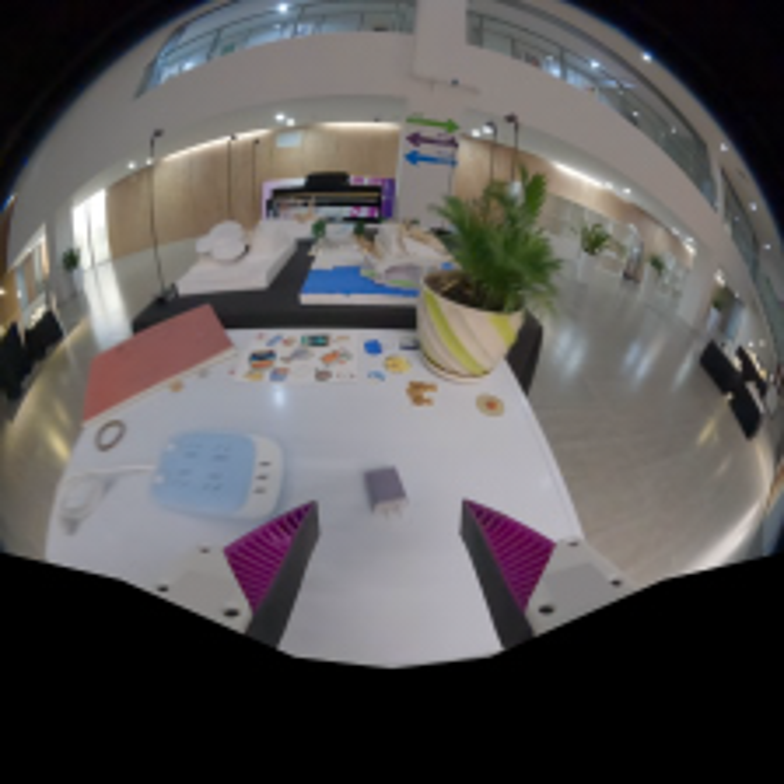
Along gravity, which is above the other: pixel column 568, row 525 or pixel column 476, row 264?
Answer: pixel column 476, row 264
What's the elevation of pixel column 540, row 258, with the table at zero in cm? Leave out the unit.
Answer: 24.5
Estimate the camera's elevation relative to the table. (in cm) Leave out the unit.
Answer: 32.3
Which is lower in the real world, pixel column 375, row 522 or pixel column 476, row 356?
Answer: pixel column 375, row 522
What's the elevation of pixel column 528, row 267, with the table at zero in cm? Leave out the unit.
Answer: 22.7
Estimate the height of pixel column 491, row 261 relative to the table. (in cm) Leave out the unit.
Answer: 22.1
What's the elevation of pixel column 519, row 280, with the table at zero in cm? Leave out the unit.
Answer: 20.4
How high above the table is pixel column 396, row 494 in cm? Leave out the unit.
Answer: 2.3
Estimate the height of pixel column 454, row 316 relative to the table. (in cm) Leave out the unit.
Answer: 13.6
